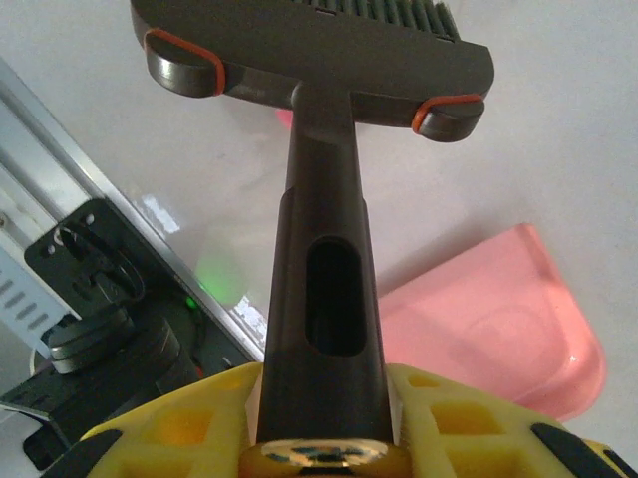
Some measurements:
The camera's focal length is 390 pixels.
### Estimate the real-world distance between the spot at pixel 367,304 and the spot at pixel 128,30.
0.260 meters

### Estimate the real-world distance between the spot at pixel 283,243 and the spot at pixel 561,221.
0.296 meters

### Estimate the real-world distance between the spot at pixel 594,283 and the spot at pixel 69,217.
0.408 meters

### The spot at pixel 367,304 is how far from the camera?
0.080 meters

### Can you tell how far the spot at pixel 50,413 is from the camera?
0.140 meters

